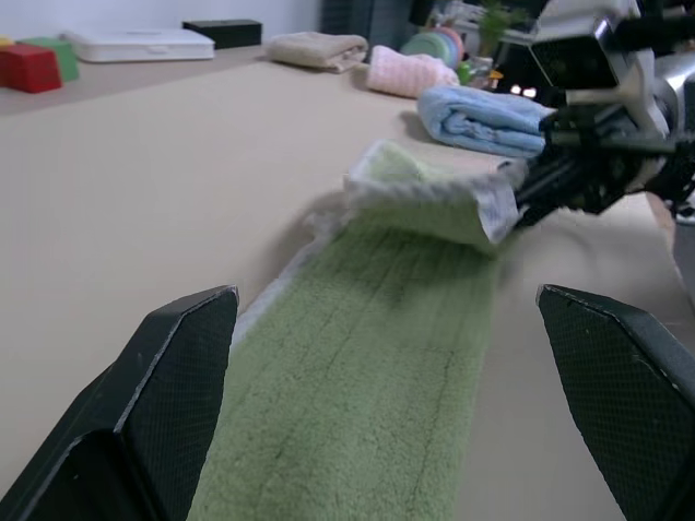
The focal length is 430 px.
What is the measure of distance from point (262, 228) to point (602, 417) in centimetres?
23.6

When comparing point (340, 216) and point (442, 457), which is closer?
point (442, 457)

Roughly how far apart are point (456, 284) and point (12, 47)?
0.52 metres

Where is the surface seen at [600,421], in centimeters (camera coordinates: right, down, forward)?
(4.6, 2.9, 7.7)

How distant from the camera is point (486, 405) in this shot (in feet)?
0.62

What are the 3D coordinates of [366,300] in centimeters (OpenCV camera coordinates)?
(1.0, 2.2, 23.3)

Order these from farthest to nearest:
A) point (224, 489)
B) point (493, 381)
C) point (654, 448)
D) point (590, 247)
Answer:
point (590, 247) → point (493, 381) → point (224, 489) → point (654, 448)

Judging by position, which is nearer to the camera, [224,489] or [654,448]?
[654,448]

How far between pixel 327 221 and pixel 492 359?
144 millimetres

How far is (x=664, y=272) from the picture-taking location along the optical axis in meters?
0.32

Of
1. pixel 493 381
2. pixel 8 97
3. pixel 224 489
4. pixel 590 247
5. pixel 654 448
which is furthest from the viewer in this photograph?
pixel 8 97

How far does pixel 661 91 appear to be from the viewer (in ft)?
0.82

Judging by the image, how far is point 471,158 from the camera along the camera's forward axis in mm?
479

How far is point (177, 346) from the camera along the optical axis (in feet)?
0.23

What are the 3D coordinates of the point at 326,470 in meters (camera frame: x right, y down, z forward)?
(-0.008, 0.075, 0.152)

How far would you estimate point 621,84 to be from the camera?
225 millimetres

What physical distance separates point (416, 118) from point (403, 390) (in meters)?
0.47

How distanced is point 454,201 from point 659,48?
0.399 ft

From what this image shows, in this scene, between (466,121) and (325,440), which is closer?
(325,440)

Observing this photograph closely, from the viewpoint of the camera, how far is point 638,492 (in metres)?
0.07

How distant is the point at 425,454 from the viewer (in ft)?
0.54

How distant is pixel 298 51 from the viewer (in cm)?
70.8

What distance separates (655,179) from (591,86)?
6.7 cm
